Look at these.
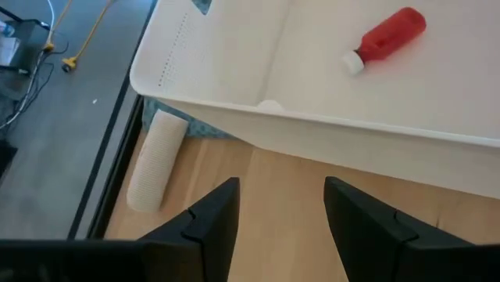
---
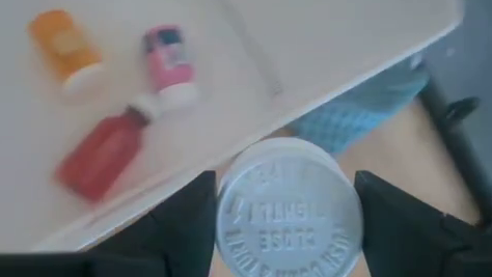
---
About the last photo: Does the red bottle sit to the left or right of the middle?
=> left
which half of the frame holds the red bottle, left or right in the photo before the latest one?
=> right
